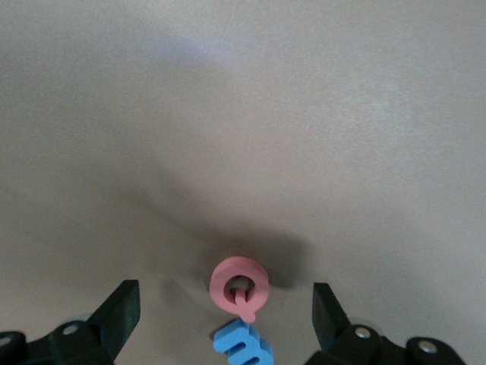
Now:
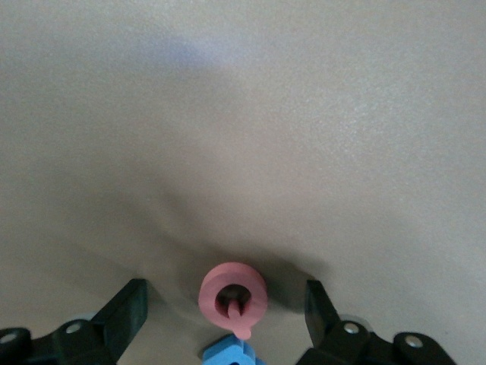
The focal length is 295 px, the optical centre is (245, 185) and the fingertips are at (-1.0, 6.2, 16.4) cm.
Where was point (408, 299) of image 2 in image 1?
[406, 287]
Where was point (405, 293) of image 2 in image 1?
[403, 281]
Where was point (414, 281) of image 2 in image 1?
[412, 271]
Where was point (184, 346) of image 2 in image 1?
[197, 328]
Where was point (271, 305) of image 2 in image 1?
[273, 292]
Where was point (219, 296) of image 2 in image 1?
[226, 286]
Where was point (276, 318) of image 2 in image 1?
[277, 304]
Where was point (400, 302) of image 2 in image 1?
[399, 289]
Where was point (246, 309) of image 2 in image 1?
[251, 296]
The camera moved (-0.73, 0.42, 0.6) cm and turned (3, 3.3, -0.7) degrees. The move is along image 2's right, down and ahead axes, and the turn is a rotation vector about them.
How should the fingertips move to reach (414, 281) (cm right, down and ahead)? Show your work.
Same point in image 1: (412, 271)
Lens distortion: small
Corrected for the turn = (412, 271) rotated by (-3, -3.3, 0.7) degrees = (392, 287)
Disparity in x = 392 - 414 = -22 px
Pixels from centre = 392 - 245 = 147 px
Depth = (focal length × move right - pixels from centre × move ahead) / disparity = (295 × (-0.73) - 147 × 0.6) / (-22) = (-215.35 - 88.2) / (-22) = -303.55 / (-22) = 13.8 cm
Right of the camera = (x - centre x) × depth / focal length = (414 - 245) × 13.8 / 295 = 7.9 cm
Down from the camera = (y - centre y) × depth / focal length = (281 - 185) × 13.8 / 295 = 4.5 cm
Offset = (right, down, depth) - fingertips = (7.9, 4.5, 13.8) - (-1.0, 6.2, 16.4) = (8.9, -1.7, -2.6) cm
Between the fingers? no
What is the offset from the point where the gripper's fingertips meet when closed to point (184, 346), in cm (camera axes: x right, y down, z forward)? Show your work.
Same point in image 1: (197, 328)
Lens distortion: small
Corrected for the turn = (197, 328) rotated by (-3, -3.3, 0.7) degrees = (176, 349)
Disparity in x = 176 - 184 = -8 px, too small to triangulate
Depth by eye ≈ 15.2 cm
Right of the camera = (x - centre x) × depth / focal length = (184 - 245) × 15.2 / 295 = -3.1 cm
Down from the camera = (y - centre y) × depth / focal length = (346 - 185) × 15.2 / 295 = 8.3 cm
Offset = (right, down, depth) - fingertips = (-3.1, 8.3, 15.2) - (-1.0, 6.2, 16.4) = (-2.1, 2.1, -1.2) cm
Between the fingers? no
